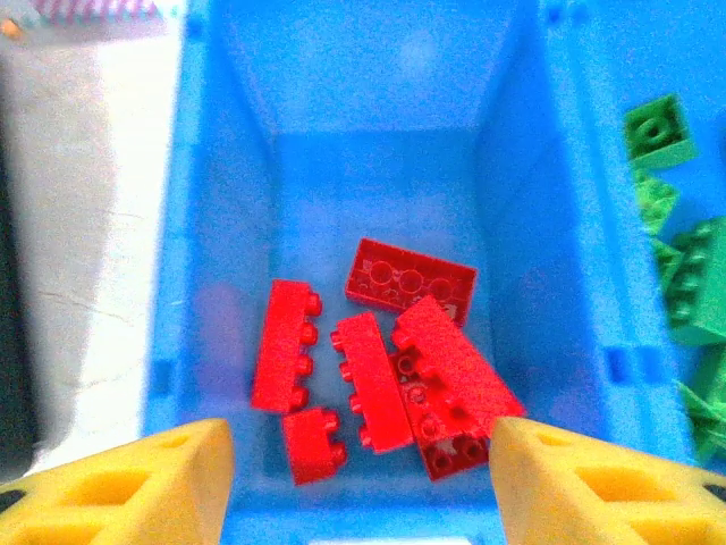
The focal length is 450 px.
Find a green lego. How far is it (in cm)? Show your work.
Position in the image: (659, 142)
Edges: (644, 105), (667, 167)
Span in pixels = sqrt((667 - 644)^2 + (167 - 105)^2) = 66 px
Physical span ≈ 3.9 cm
Depth = focal length * physical span / span in pixels = 450 * 3.9 / 66 = 26.6 cm
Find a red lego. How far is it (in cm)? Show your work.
Position in the image: (391, 277)
Edges: (352, 267), (470, 300)
Span in pixels = sqrt((470 - 352)^2 + (300 - 267)^2) = 123 px
Physical span ≈ 6.5 cm
Depth = focal length * physical span / span in pixels = 450 * 6.5 / 123 = 23.8 cm
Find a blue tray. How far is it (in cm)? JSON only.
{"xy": [449, 130], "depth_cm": 27.9}
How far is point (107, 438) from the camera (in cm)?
24.0
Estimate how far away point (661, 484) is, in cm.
6.4
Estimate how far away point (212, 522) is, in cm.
8.1
